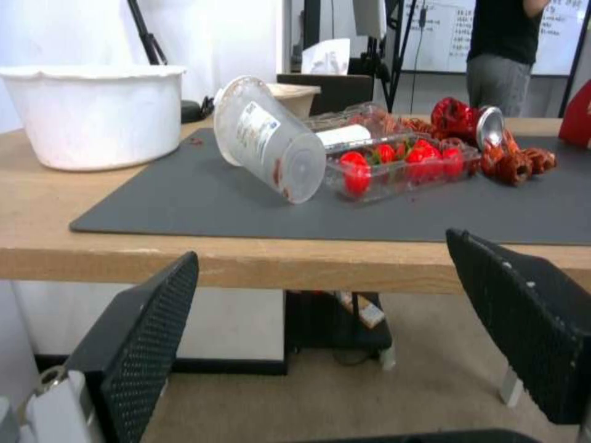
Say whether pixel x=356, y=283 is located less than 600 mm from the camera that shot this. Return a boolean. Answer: True
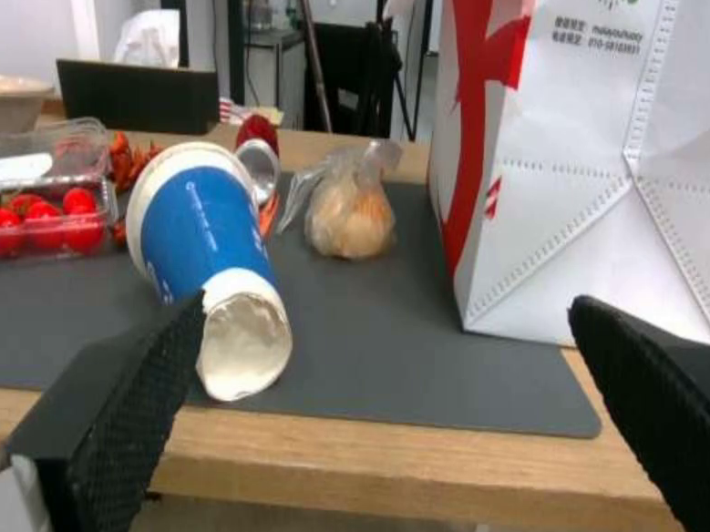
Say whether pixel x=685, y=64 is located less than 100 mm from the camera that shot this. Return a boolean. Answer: False
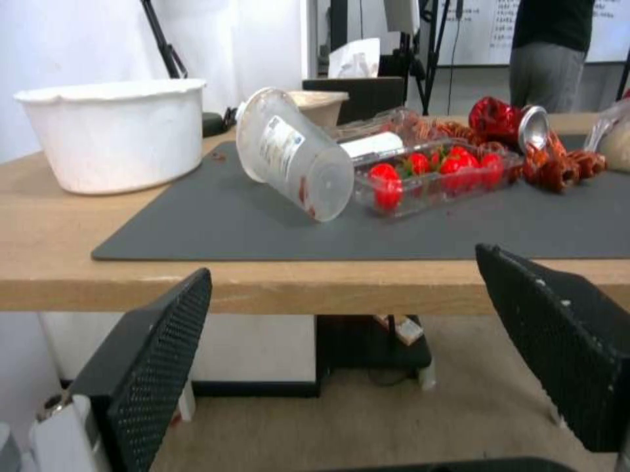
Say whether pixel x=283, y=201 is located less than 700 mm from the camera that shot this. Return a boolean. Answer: True
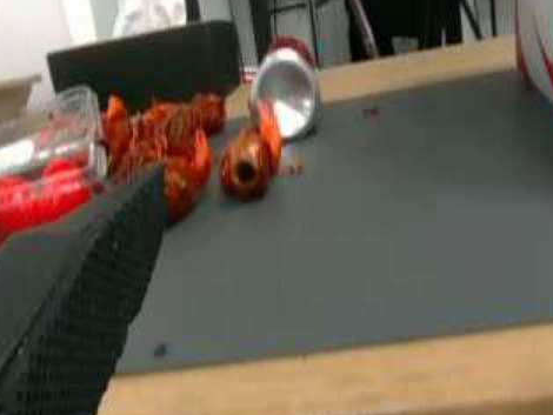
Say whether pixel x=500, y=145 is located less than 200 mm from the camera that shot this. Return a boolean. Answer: False
